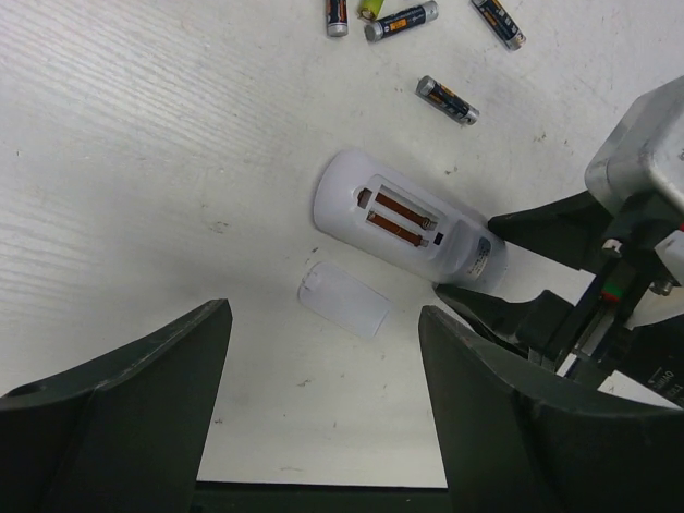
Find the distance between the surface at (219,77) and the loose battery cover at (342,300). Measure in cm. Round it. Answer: 13 cm.
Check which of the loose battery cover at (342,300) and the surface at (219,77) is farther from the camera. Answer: The loose battery cover at (342,300).
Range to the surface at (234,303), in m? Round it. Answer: 0.22 m.
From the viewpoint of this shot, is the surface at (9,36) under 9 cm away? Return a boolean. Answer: False
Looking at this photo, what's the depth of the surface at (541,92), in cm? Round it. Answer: 29 cm.
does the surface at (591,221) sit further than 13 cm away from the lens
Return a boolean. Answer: True
